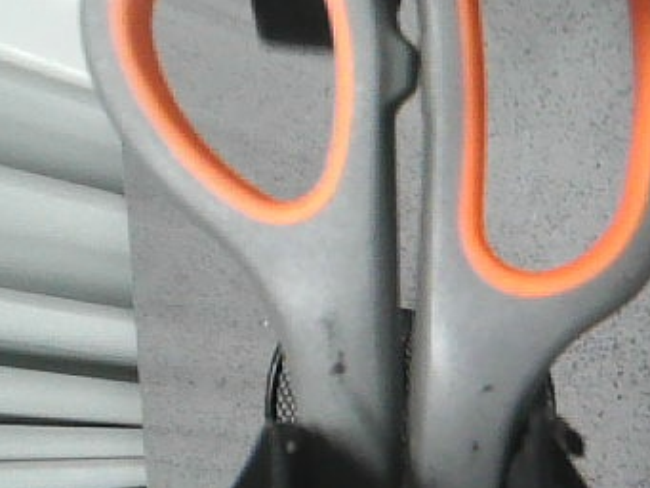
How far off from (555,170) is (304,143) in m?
0.221

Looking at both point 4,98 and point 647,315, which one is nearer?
point 647,315

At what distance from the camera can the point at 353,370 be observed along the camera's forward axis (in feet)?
0.375

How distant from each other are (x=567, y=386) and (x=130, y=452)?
415mm

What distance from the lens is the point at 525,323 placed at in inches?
4.28

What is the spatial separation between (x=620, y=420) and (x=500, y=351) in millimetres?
292

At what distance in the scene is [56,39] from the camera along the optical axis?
91.4cm

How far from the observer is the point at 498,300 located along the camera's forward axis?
109 millimetres

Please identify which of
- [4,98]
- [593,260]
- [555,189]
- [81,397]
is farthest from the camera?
[4,98]

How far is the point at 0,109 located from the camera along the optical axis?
0.846m

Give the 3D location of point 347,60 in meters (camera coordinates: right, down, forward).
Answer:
(0.003, -0.022, 0.110)

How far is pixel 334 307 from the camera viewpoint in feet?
0.378

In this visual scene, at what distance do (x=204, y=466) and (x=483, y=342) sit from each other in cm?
53.9

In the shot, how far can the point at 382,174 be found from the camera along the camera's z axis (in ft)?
0.372

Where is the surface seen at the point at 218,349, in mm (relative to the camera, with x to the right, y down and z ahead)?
(-71, 71, 643)

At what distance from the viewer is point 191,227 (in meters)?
0.712

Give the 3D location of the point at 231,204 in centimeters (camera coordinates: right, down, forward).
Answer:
(-1.1, -0.5, 11.1)

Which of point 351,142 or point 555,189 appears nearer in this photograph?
point 351,142

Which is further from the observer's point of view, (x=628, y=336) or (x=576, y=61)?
(x=576, y=61)

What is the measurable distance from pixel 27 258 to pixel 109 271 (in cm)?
6.9

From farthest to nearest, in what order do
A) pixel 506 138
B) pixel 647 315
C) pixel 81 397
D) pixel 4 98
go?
pixel 4 98 > pixel 81 397 > pixel 506 138 > pixel 647 315

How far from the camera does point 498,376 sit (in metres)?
0.110

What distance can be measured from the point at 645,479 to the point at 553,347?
28.4 cm
